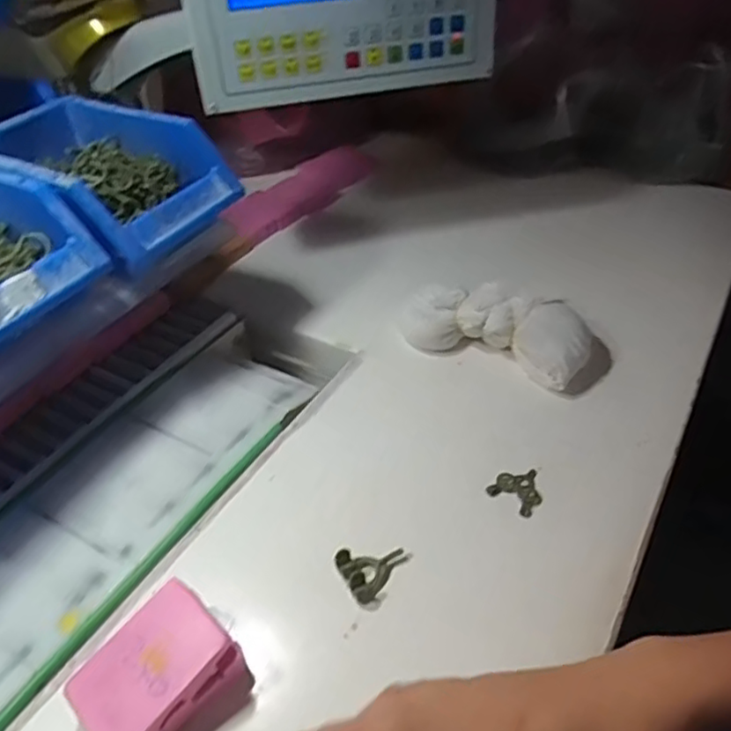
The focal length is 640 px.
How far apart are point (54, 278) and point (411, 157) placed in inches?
23.64

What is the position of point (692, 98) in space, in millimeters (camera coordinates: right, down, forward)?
(361, -295, 708)

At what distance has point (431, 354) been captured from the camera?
54.6 centimetres

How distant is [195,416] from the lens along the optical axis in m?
0.506

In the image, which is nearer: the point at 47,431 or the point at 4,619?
the point at 4,619

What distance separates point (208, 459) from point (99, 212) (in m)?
0.186

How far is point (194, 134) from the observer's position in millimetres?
496

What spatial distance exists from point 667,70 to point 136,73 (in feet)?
1.847

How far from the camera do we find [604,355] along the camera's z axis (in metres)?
0.525

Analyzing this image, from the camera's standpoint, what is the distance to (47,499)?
0.452 m

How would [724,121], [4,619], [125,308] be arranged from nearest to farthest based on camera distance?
[4,619]
[125,308]
[724,121]

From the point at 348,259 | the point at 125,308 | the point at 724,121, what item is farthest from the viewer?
the point at 724,121

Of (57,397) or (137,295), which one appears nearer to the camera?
(137,295)

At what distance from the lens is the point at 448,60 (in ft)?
1.755

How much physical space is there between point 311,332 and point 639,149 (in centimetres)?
50.2

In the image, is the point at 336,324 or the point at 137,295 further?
the point at 336,324

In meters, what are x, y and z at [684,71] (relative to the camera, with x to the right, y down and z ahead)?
(0.330, -0.303, 0.663)

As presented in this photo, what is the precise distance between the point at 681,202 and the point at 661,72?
137 millimetres

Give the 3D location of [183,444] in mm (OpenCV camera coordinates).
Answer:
(-136, 59, 481)

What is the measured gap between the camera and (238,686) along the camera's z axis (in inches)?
13.90

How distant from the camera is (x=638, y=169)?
0.836 metres

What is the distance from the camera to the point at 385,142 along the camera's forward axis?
0.888m

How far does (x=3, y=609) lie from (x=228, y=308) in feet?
1.074
